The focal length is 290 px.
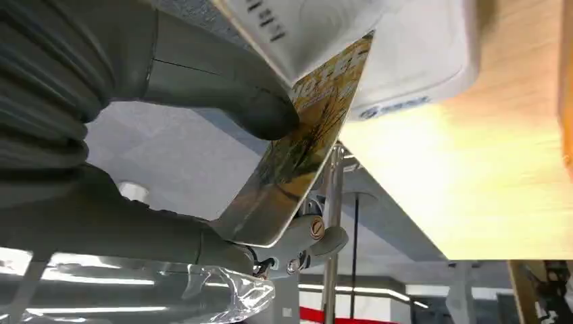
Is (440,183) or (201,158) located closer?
(440,183)

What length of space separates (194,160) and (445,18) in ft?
6.690

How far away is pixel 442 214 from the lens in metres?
0.346

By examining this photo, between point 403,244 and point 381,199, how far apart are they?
1240 millimetres

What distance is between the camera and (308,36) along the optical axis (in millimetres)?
121

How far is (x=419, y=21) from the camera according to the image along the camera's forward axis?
0.356ft

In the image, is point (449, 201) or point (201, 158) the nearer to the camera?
point (449, 201)

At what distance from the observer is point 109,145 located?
1970 millimetres

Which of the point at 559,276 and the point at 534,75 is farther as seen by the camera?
the point at 559,276

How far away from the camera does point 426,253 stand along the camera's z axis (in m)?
3.340

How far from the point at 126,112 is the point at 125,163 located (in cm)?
74.1

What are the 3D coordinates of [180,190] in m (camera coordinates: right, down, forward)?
(-0.934, 0.233, 2.544)

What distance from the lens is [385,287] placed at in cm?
493.0

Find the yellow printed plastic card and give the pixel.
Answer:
(305, 148)

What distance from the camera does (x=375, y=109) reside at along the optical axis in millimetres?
159

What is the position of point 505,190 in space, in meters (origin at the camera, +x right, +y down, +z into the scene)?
(0.208, 0.025, 0.276)

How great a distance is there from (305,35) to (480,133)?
163mm

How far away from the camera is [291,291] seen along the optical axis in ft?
3.586
